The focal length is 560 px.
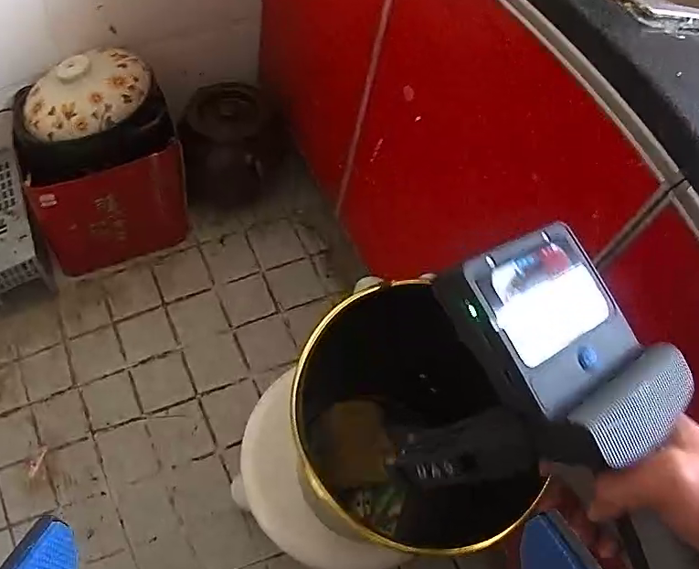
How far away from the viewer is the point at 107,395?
908 millimetres

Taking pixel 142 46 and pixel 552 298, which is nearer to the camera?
pixel 552 298

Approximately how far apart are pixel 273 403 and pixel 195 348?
0.370m

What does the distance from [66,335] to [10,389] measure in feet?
0.489

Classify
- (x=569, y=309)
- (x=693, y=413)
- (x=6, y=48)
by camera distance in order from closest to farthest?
(x=569, y=309) → (x=693, y=413) → (x=6, y=48)

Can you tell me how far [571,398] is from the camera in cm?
22.6

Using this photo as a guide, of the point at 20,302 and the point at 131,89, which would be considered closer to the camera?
the point at 131,89

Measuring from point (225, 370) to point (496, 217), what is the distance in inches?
23.07

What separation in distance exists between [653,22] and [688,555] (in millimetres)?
370

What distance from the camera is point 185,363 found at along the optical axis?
965 millimetres

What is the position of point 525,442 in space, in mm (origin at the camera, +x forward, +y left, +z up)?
(239, -82, -69)

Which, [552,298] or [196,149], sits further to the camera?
[196,149]

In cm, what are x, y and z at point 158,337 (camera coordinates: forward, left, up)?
(98.2, 34.9, -9.2)

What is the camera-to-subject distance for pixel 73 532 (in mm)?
779

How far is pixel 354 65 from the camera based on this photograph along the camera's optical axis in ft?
2.481

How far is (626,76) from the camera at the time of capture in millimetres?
328

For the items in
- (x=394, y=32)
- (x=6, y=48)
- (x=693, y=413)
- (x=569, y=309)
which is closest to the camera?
(x=569, y=309)

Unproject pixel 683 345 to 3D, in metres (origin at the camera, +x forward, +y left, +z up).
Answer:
(0.389, -0.268, -0.039)

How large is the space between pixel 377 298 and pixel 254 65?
795 millimetres

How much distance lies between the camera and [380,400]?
0.669 m

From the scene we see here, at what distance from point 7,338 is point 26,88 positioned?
18.85 inches

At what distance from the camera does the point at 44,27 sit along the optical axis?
0.796 metres

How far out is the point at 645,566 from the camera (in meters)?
0.221
